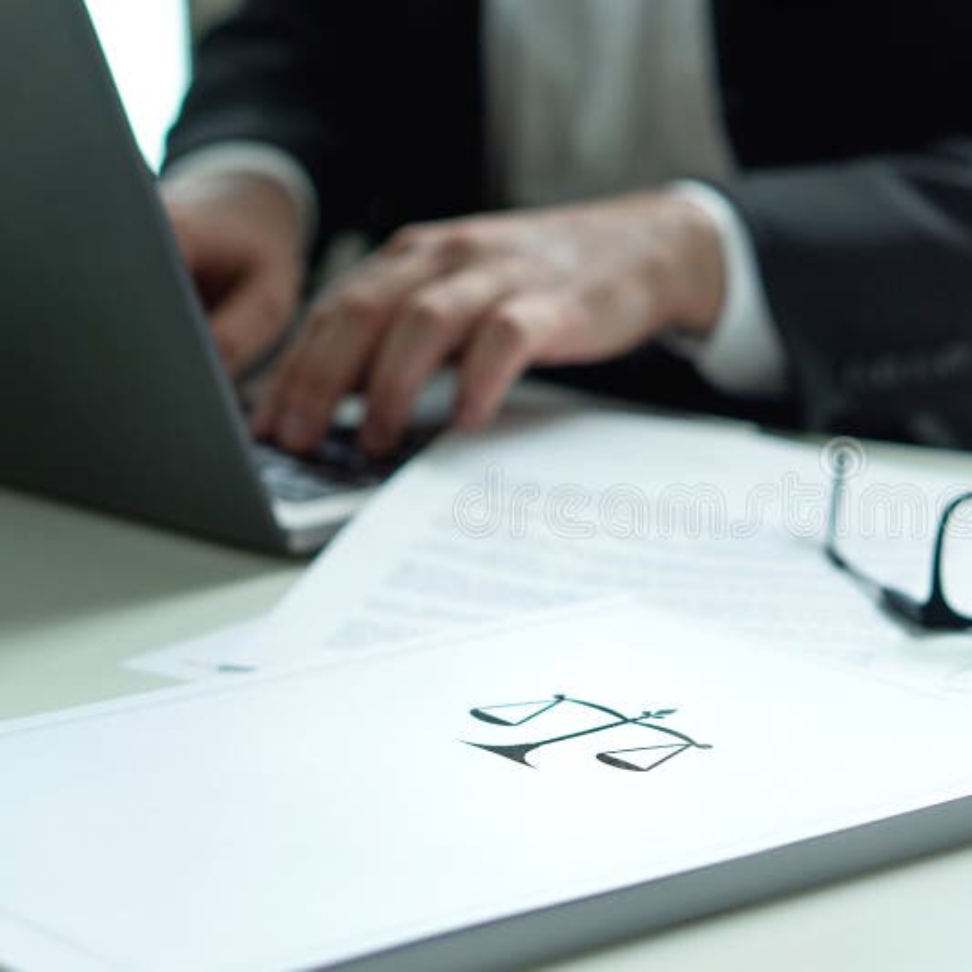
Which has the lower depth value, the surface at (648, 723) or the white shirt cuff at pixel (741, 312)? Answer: the surface at (648, 723)
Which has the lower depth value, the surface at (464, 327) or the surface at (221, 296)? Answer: the surface at (464, 327)
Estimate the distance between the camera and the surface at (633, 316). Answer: 84.4 cm
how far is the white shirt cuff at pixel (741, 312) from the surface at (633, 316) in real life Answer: 4.8 cm
